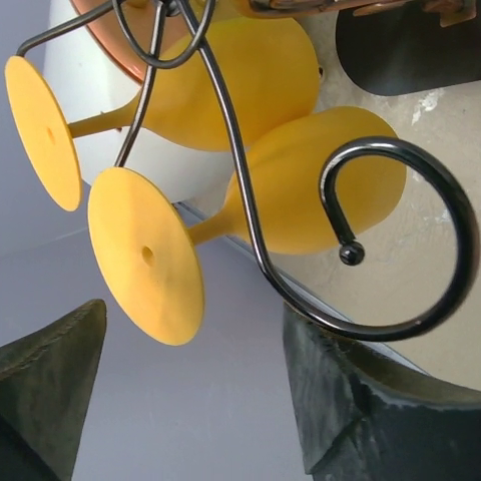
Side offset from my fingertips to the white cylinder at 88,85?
Probably 0.094 metres left.
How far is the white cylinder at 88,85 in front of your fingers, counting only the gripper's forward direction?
The white cylinder at 88,85: 0.229 metres.
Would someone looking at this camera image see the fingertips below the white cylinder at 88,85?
Yes.
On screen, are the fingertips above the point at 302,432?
Yes.
